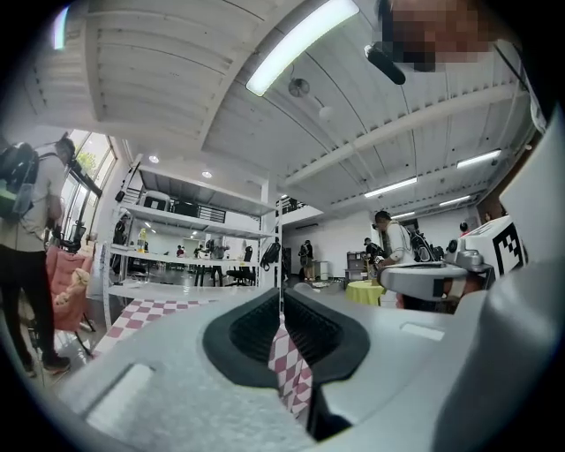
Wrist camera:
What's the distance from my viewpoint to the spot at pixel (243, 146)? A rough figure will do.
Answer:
Roughly 213 cm.
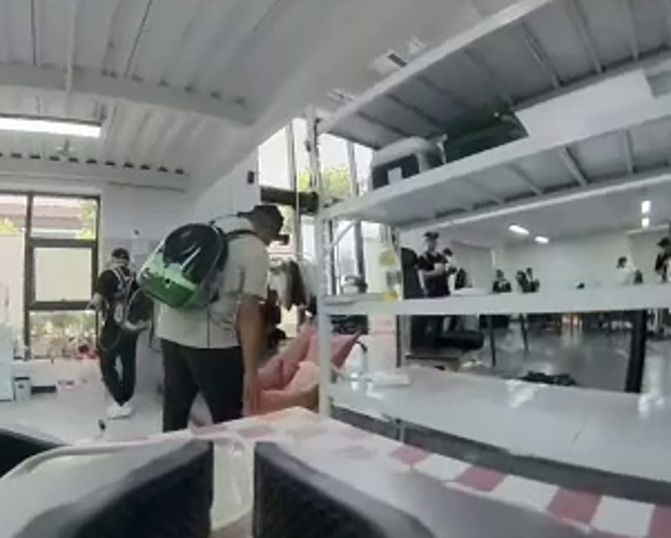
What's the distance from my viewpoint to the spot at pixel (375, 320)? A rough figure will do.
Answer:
Roughly 599 cm.
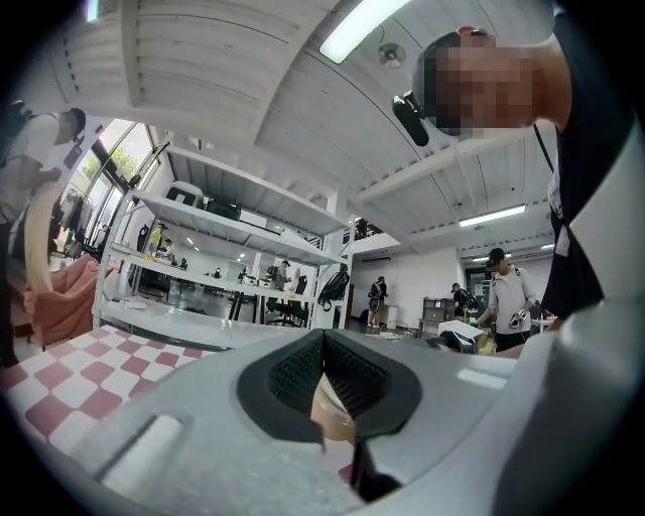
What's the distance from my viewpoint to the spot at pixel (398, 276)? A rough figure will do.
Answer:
Roughly 492 cm.
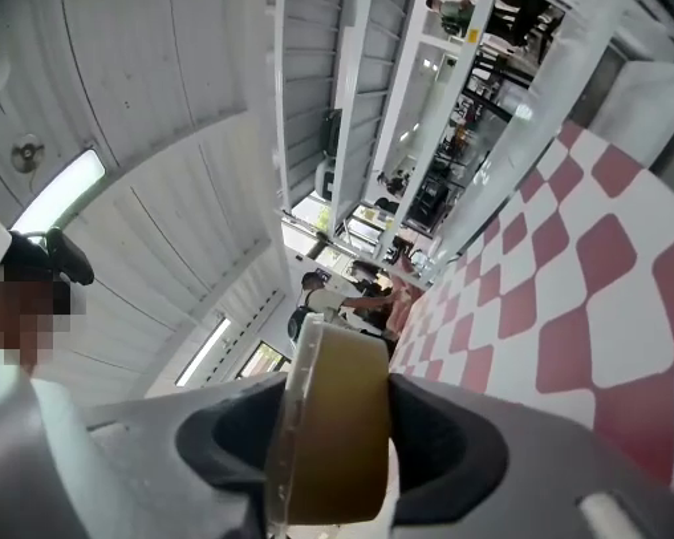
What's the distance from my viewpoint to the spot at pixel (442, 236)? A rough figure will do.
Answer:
Roughly 141 cm.
